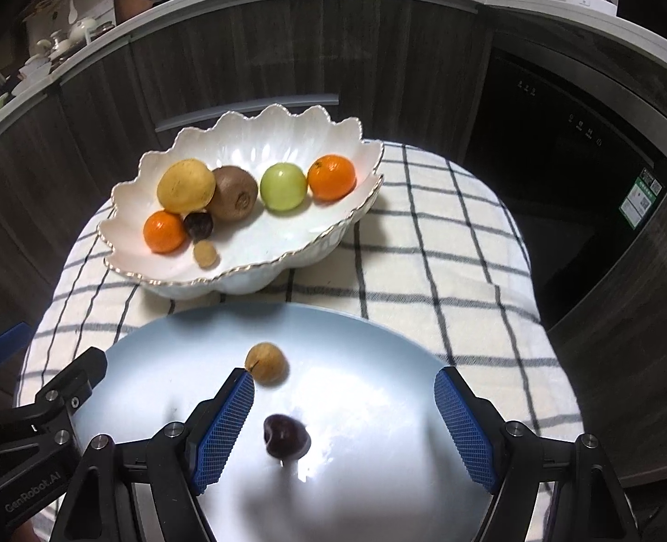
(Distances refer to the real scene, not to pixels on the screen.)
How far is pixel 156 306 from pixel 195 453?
21.4 cm

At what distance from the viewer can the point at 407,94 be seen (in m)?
0.694

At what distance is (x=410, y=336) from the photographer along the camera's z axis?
8.20 inches

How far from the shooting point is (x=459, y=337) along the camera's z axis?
205 mm

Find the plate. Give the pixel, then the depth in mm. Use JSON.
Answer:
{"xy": [386, 485], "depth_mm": 138}

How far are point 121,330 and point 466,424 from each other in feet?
0.930

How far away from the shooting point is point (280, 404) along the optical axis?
176 millimetres

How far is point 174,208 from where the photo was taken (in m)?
0.237

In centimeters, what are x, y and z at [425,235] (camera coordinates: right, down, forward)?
(9.1, -3.6, 27.4)

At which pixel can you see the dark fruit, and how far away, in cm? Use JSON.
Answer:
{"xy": [286, 436], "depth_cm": 14.1}

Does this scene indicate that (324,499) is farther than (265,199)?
No

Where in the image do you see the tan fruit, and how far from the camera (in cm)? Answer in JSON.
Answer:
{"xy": [266, 363], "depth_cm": 17.1}

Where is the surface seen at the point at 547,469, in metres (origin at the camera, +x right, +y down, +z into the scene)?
(0.060, 0.054, 0.048)

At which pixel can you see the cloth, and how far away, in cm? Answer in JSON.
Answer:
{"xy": [455, 262], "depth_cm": 25.3}

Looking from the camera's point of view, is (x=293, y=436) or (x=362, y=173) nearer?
(x=293, y=436)

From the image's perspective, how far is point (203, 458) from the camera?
0.204 feet

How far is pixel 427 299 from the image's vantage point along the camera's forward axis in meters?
0.228

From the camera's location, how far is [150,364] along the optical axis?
185 millimetres

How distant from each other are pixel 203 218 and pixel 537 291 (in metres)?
0.636

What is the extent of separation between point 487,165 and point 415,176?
1.674 ft

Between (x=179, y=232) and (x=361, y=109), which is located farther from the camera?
(x=361, y=109)

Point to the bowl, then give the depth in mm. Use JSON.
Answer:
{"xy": [247, 276], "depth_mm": 172}
